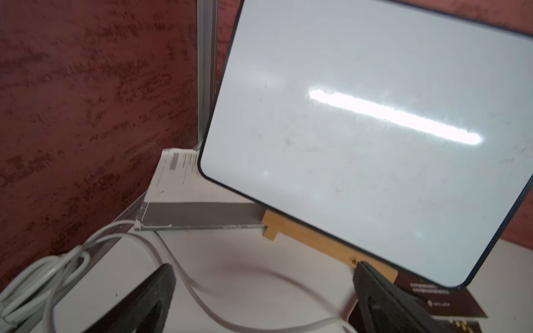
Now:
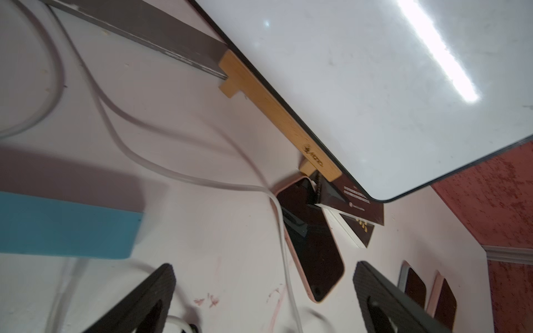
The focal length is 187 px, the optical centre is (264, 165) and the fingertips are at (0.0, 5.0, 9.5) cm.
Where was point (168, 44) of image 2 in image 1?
[224, 221]
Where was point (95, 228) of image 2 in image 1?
out of view
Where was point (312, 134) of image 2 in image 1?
[353, 246]
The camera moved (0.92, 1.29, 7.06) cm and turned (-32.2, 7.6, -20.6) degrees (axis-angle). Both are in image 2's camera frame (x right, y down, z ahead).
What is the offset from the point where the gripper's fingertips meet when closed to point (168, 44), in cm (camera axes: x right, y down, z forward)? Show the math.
In image 1: (224, 221)
Lens distortion: small, but non-square pixels can throw off triangulation
Depth by eye ≈ 21.5 cm
Right of the camera ≈ -11.0 cm
Down from the camera ≈ -13.1 cm
Offset = (right, down, depth) - fingertips = (-11.0, -13.1, 21.5) - (0.0, 5.0, 9.5) = (-11.0, -18.1, 12.0) cm
Would the fingertips close on that exact spot? no
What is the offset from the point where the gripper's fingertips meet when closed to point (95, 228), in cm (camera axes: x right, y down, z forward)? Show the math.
In image 1: out of view, so can't triangulate
Depth by eye ≈ 12.3 cm
Right of the camera ≈ -11.2 cm
Down from the camera ≈ 3.9 cm
Offset = (right, down, depth) - fingertips = (-11.2, 3.9, 12.3) - (0.0, 5.0, 9.5) = (-11.2, -1.1, 2.8) cm
Would the fingertips close on that exact spot? no
